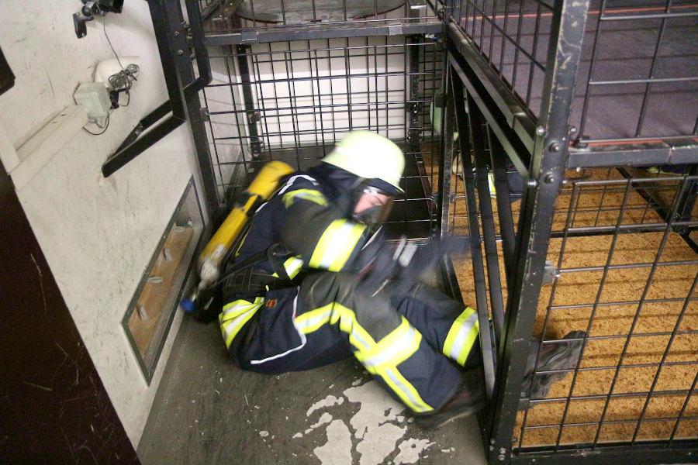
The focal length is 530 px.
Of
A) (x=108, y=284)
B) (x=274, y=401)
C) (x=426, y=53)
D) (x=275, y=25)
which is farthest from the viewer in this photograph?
(x=426, y=53)

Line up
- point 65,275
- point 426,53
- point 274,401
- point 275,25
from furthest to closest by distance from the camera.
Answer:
point 426,53 → point 275,25 → point 274,401 → point 65,275

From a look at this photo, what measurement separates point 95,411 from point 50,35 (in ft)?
3.21

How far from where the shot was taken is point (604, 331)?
212 centimetres

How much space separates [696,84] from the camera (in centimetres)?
148

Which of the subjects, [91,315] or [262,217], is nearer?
[91,315]

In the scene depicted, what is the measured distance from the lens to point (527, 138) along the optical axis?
45.1 inches

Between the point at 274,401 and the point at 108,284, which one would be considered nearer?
the point at 108,284

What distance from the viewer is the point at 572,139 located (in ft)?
3.60

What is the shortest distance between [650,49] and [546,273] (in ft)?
3.51

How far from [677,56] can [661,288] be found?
44.5 inches

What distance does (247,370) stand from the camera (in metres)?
2.03

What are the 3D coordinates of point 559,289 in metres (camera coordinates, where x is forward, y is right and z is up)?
(2.35, 0.93, -0.25)

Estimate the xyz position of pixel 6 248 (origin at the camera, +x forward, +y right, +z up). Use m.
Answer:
(1.10, -0.71, -0.03)

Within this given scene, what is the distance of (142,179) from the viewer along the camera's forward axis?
6.16 ft

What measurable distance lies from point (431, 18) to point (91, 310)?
173 cm

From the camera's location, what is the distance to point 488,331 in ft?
5.75

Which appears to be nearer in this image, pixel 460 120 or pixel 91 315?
pixel 91 315

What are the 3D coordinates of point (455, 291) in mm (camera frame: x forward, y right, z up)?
(2252, 450, -250)

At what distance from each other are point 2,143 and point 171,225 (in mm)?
1089

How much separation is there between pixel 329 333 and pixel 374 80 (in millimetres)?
2187

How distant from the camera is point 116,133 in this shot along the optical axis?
169cm

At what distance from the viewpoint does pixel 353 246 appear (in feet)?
6.03
